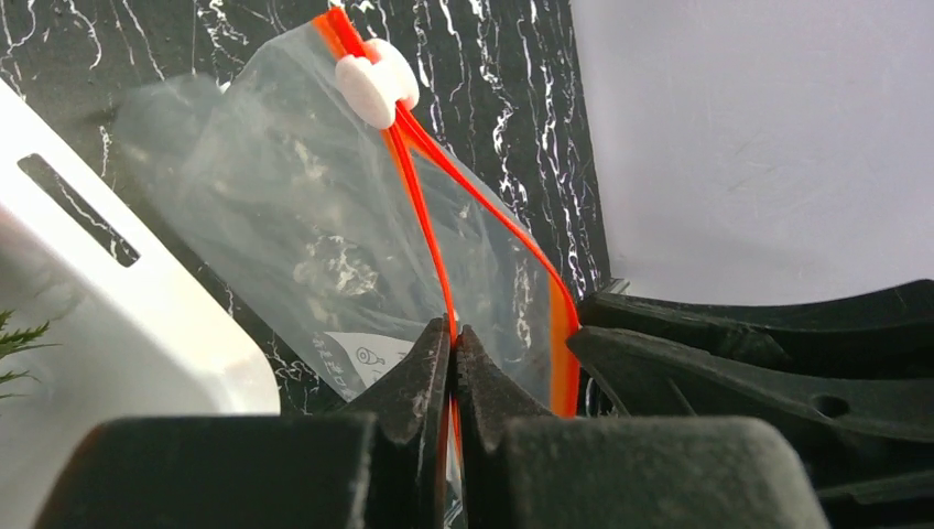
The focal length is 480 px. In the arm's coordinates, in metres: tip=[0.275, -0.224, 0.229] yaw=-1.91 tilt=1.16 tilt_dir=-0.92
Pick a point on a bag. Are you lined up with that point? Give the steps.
Bag: pixel (345, 225)
Where the gripper would land if lowered straight down: (173, 300)
Error right in the image ≈ 0.124 m
Error up in the image ≈ 0.053 m
Image right, in the arm's axes = (cos(yaw), sin(yaw)) = (cos(-1.91), sin(-1.91)) = (-0.333, -0.943)
Image up, in the arm's axes = (-sin(yaw), cos(yaw)) = (0.943, -0.333)
Move = error right × image right + error up × image up = 0.124 × (-0.333, -0.943) + 0.053 × (0.943, -0.333) = (0.009, -0.135) m
Target = tip + move = (0.275, -0.224) + (0.009, -0.135) = (0.284, -0.359) m
Length of the move = √(0.009² + (-0.135)²) = 0.135 m
Lined up (within 0.02 m)? 0.135 ≥ 0.02, so no
